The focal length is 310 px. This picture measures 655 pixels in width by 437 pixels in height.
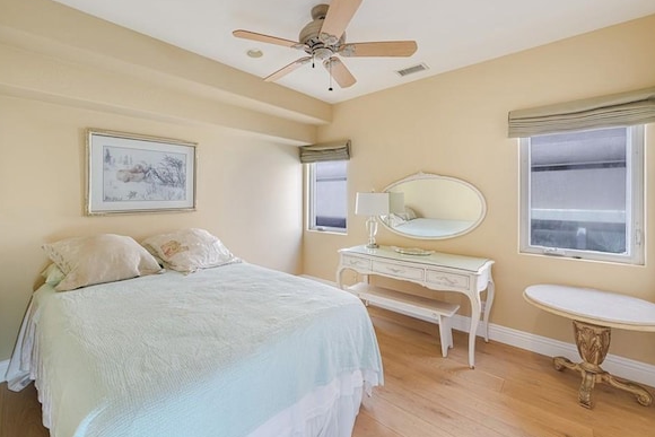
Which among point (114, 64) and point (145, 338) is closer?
point (145, 338)

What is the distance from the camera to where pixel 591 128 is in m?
2.35

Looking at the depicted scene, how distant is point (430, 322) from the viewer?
3.29m

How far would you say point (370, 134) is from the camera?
3.72 metres

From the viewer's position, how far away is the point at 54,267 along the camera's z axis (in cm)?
215

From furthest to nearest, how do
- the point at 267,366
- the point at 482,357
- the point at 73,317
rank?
the point at 482,357 > the point at 73,317 > the point at 267,366

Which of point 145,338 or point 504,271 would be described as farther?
point 504,271

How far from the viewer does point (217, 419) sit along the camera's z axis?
112 centimetres

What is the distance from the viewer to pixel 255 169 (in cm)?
385

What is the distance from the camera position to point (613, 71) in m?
2.32

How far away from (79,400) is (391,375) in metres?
1.98

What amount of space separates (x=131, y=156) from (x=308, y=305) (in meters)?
2.21

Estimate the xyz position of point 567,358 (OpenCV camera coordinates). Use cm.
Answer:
(190, 111, 253)

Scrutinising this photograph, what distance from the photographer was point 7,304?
2162 millimetres

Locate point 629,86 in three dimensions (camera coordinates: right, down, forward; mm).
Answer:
(2151, -946, 2272)

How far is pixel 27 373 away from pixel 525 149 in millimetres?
4242

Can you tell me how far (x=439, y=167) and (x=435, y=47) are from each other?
3.65ft

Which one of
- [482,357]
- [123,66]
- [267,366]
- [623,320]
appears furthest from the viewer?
[482,357]

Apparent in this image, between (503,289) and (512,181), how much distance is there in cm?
98

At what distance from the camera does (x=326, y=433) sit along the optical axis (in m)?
1.61

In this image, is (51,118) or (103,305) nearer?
(103,305)

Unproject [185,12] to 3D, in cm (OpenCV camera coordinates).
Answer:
(-95, -138, 199)

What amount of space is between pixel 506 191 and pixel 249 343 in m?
2.56
